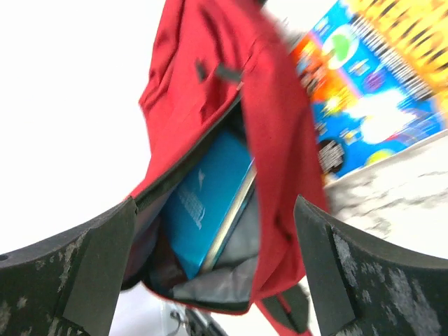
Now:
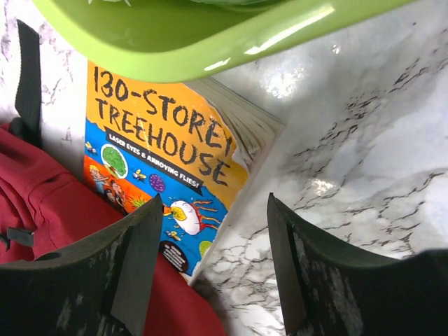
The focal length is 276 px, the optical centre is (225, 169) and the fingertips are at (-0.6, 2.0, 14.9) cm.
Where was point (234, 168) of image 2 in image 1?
out of view
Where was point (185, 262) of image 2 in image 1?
[337, 166]
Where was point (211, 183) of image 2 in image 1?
[445, 97]
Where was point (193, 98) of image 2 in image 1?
out of view
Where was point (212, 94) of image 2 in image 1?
out of view
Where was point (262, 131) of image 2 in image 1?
out of view
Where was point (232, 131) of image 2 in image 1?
out of view
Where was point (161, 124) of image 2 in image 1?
[435, 21]
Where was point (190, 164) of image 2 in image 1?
[433, 73]
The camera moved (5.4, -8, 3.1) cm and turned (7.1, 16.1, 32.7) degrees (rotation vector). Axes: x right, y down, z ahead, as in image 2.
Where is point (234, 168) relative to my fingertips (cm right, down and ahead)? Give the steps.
Same point in image 1: out of view, so can't triangulate
Depth: about 15.1 cm
Right of the camera = (x - centre x) * depth / focal length = (234 - 225) * 15.1 / 276 = 0.5 cm
Down from the camera = (y - centre y) * depth / focal length = (168 - 169) * 15.1 / 276 = -0.1 cm
From the fingertips = (right, down, depth) - fingertips = (0.5, -0.1, 15.1) - (-0.6, 2.0, 14.9) = (1.1, -2.1, 0.2) cm
Would the fingertips close on that exact spot? no
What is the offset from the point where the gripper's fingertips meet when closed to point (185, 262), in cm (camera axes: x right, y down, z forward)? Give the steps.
Same point in image 1: (337, 166)
Lens distortion: small
Corrected for the turn = (337, 166) rotated by (-7.1, -16.1, -32.7) degrees = (249, 163)
Shift in y = 163 - 262 = -99 px
Pixels from centre = 163 - 169 = -6 px
Depth = (focal length * move down - pixels from centre * move ahead) / shift = (276 * (-8) - (-6) * 3.1) / (-99) = (-2208 - (-18.6)) / (-99) = -2189.4 / (-99) = 22.1 cm
Right of the camera = (x - centre x) * depth / focal length = (185 - 225) * 22.1 / 276 = -3.2 cm
Down from the camera = (y - centre y) * depth / focal length = (262 - 169) * 22.1 / 276 = 7.4 cm
From the fingertips = (right, down, depth) - fingertips = (-3.2, 7.4, 22.1) - (-0.6, 2.0, 14.9) = (-2.6, 5.4, 7.2) cm
Would the fingertips close on that exact spot? no
